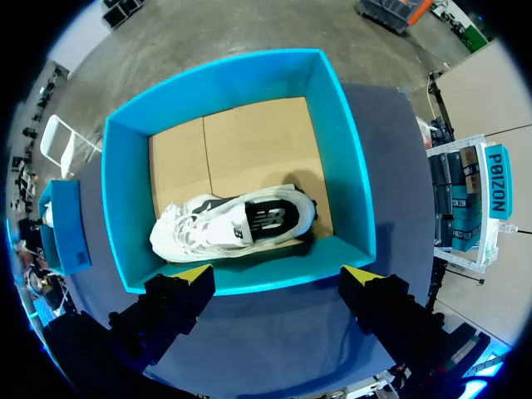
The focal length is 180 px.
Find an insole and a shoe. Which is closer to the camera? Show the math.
Insole: at (270, 218), depth ≈ 27.1 cm
Shoe: at (211, 228), depth ≈ 22.7 cm
Compare the depths: 22.7 < 27.1
Answer: shoe
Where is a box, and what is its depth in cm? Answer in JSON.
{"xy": [238, 81], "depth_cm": 22.4}
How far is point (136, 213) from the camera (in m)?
0.248
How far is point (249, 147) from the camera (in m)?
0.311
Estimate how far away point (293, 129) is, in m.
0.312
